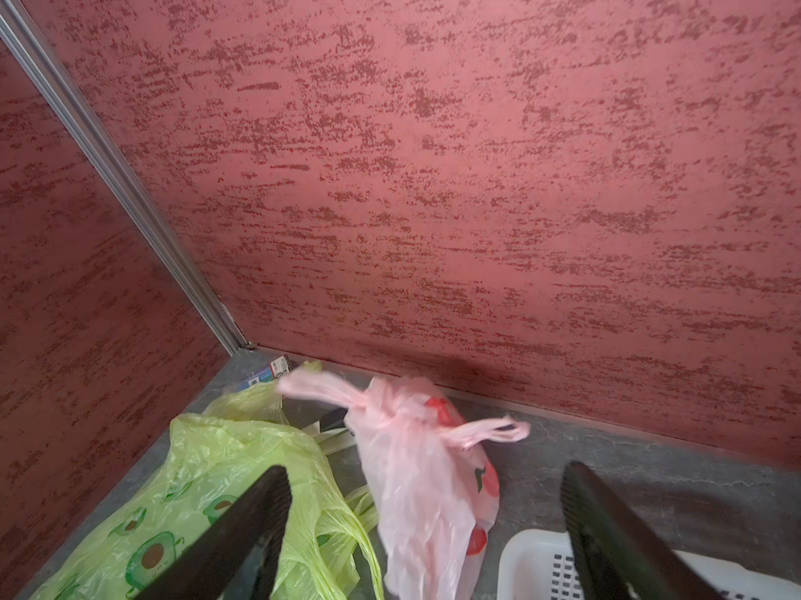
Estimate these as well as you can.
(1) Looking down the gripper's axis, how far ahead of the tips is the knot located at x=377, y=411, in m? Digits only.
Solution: 0.208
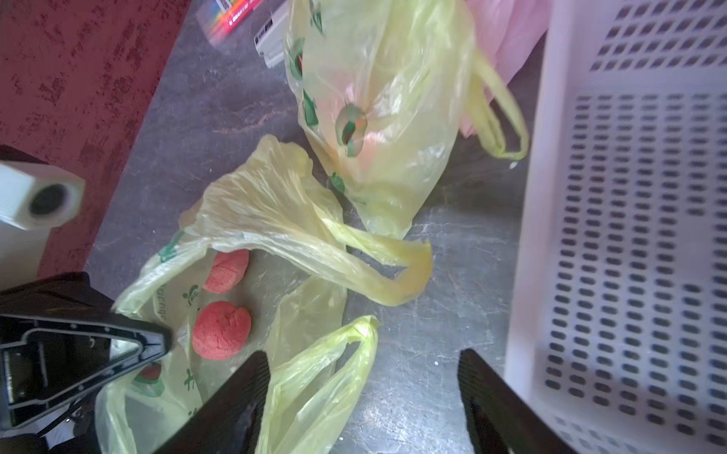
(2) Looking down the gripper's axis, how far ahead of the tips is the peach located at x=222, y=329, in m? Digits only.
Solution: 0.140
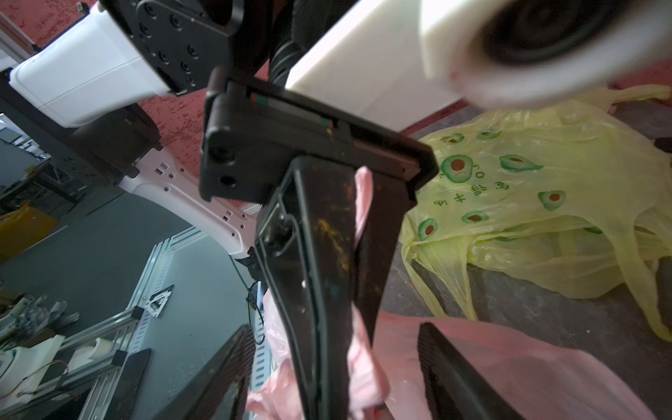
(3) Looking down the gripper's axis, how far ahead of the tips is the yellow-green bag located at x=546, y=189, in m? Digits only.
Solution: 0.280
